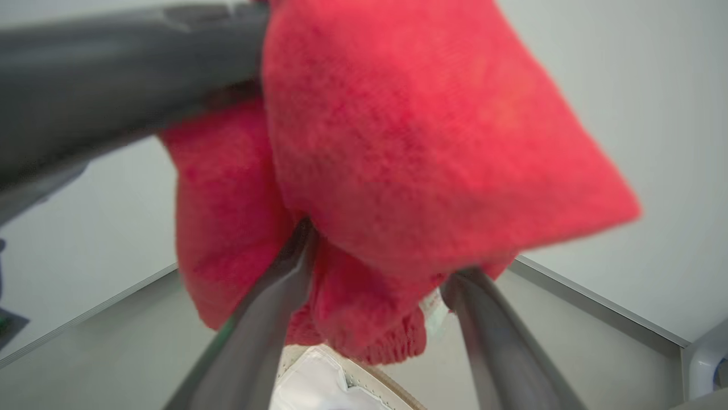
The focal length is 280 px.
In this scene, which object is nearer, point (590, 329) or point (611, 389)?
point (611, 389)

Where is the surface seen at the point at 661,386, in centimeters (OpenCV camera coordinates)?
(62.3, 33.9, 54.6)

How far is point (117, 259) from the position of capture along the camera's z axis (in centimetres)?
49.9

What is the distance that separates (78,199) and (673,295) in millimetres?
1084

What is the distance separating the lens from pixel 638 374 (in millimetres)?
569

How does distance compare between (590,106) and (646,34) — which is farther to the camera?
(590,106)

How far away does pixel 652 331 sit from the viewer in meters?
0.589

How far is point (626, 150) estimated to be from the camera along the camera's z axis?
19.28 inches

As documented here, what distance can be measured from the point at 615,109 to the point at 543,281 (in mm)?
426

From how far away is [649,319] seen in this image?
0.581 metres

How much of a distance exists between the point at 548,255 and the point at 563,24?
1.579 ft

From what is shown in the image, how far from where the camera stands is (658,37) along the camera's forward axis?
0.394 metres

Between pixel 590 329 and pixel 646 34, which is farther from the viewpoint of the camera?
pixel 590 329

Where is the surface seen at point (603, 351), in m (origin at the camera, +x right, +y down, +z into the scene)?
(0.542, 0.285, 0.615)

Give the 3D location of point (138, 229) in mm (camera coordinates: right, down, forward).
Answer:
(-412, 8, 503)

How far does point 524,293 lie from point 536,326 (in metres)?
0.098

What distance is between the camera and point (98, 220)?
44.9 centimetres

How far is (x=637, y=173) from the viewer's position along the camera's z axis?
49.3 cm

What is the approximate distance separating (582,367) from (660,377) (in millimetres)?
165

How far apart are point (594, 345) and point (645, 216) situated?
0.322m

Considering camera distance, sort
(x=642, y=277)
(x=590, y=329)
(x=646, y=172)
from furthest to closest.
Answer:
1. (x=590, y=329)
2. (x=642, y=277)
3. (x=646, y=172)

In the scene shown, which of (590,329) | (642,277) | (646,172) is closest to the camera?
(646,172)

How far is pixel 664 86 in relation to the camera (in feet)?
1.373
